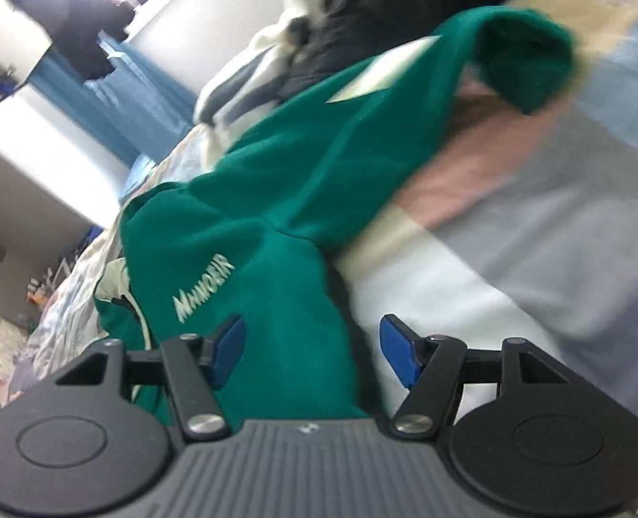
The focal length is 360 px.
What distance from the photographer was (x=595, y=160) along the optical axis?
0.669 ft

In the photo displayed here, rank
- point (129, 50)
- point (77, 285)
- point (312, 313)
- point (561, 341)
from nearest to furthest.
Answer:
point (561, 341), point (312, 313), point (77, 285), point (129, 50)

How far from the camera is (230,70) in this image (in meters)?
0.53

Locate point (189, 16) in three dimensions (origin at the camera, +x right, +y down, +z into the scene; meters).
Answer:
(-0.753, -1.397, 1.602)

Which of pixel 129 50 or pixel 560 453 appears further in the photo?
pixel 129 50

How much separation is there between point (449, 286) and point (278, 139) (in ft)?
0.77

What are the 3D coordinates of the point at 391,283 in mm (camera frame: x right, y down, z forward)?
(56, 19, 272)

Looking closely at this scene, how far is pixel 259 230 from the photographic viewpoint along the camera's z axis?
1.141 feet

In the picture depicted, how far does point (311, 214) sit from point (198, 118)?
36.0cm

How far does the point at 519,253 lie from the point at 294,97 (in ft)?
0.93

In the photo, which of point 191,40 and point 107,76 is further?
point 191,40

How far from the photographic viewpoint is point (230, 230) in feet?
1.22

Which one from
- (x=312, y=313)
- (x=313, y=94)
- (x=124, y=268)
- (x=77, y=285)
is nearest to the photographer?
(x=312, y=313)

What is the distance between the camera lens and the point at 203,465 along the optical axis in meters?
0.05

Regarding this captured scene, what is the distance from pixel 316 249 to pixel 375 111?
0.14 meters

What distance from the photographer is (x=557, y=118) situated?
23.2 cm

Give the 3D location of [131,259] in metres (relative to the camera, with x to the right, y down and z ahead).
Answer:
(-0.256, 0.004, 0.437)

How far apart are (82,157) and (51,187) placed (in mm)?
422

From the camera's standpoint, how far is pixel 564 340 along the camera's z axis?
17.4 centimetres

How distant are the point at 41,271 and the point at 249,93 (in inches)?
63.05

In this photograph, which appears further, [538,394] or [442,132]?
[442,132]

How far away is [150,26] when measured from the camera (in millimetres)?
1544

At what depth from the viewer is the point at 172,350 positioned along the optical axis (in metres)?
0.09
